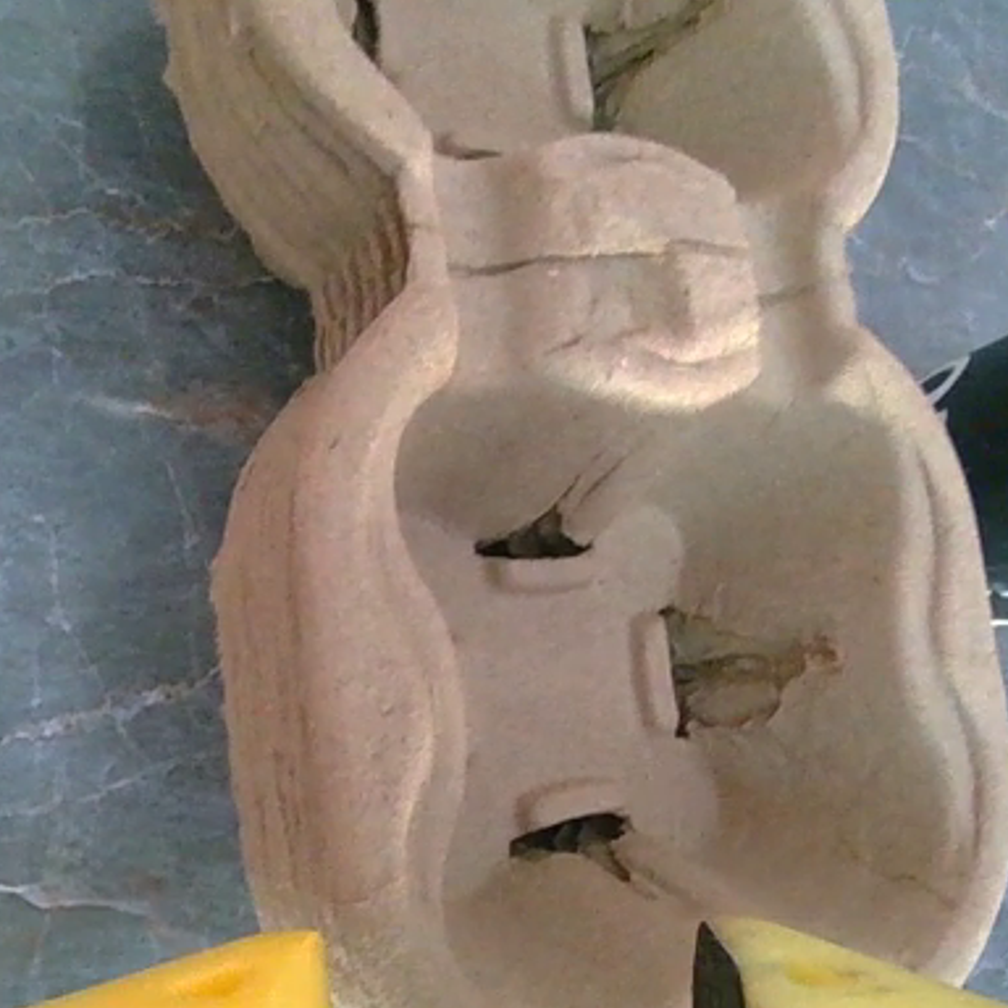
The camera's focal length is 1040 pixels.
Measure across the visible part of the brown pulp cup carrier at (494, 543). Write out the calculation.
Real span ≈ 10.8 cm
Edge pixels: (216, 572), (965, 494)
Apparent span = √((965 - 216)² + (572 - 494)²) = 753 px
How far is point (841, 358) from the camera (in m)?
0.150
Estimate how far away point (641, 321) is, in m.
0.131
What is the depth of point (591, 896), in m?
0.145
